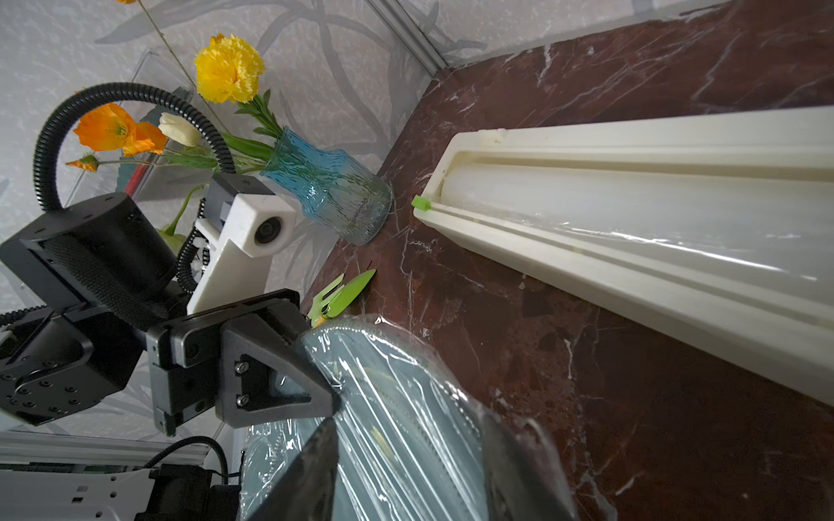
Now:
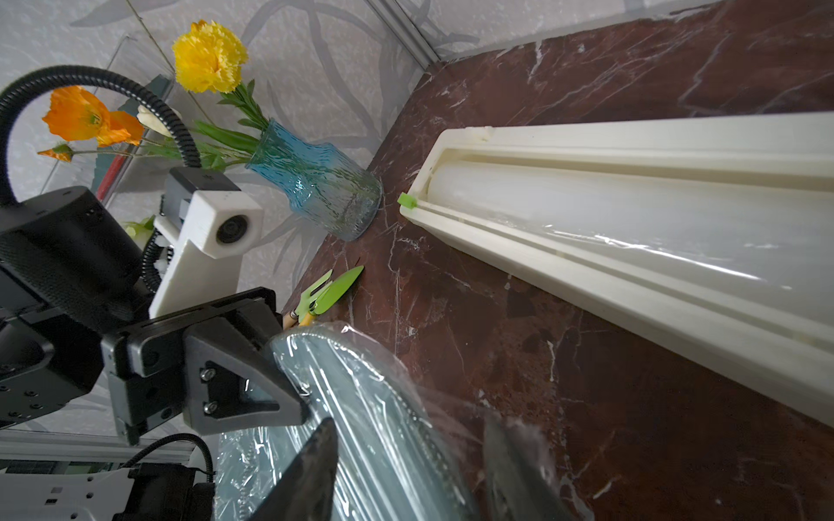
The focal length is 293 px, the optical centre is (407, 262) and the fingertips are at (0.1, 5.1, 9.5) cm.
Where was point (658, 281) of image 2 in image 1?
[678, 273]
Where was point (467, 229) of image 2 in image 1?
[483, 229]
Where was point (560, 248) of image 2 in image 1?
[577, 244]
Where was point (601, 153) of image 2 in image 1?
[615, 151]
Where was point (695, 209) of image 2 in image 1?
[714, 203]
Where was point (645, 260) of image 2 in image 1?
[664, 254]
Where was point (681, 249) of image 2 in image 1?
[701, 242]
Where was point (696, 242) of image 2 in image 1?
[716, 235]
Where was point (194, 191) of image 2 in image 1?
[236, 194]
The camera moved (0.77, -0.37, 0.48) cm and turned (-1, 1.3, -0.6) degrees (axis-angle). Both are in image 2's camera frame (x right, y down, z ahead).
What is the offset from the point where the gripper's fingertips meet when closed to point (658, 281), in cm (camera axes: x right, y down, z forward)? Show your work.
Match in image 1: (678, 273)
Lens distortion: small, but non-square pixels can throw off triangulation
Estimated depth ≈ 12.3 cm
Right of the camera = (x − centre x) × depth ÷ focal length = (658 − 407) × 12.3 ÷ 293 = 10.5 cm
Down from the camera = (y − centre y) × depth ÷ focal length = (281 − 262) × 12.3 ÷ 293 = 0.8 cm
Offset = (right, down, depth) − fingertips = (10.5, 0.8, 12.3) − (0.1, 5.1, 9.5) = (10.4, -4.3, 2.8) cm
If I closed now, would that point be between the fingertips? no
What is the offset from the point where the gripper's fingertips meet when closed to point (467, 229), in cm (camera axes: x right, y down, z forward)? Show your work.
Match in image 1: (483, 229)
Lens distortion: small
Without the rotation = (483, 229) rotated by (1, -1.3, 0.6) degrees = (476, 225)
Disparity in x = 476 − 467 = 9 px, too small to triangulate
Estimated depth ≈ 21.7 cm
Right of the camera ≈ 4.5 cm
Down from the camera ≈ -2.2 cm
Offset = (right, down, depth) − fingertips = (4.5, -2.2, 21.7) − (0.1, 5.1, 9.5) = (4.4, -7.3, 12.2) cm
If I closed now, would that point be between the fingertips? no
